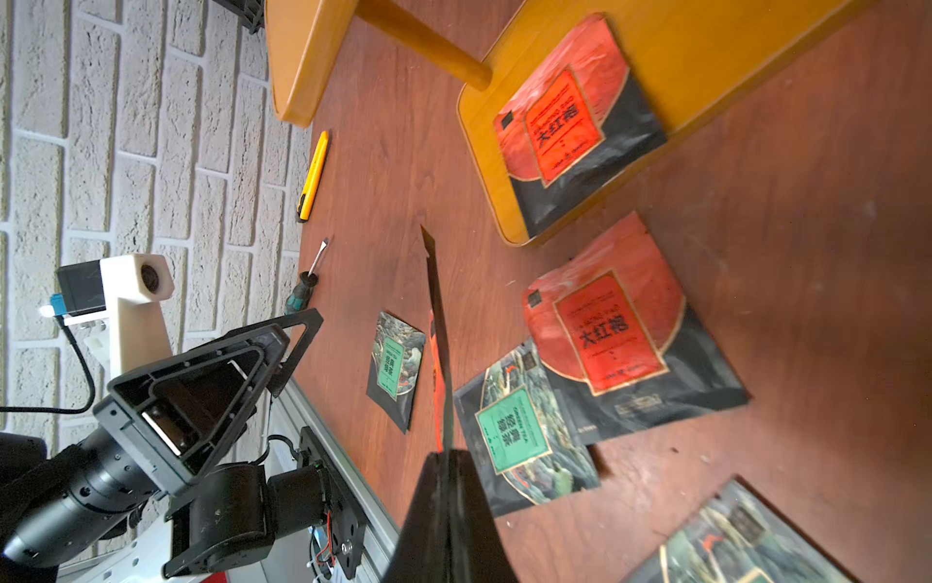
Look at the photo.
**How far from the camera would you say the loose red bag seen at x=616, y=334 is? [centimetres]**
Roughly 16.4 cm.

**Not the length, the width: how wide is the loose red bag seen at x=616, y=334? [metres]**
I'd put it at 0.079 m.

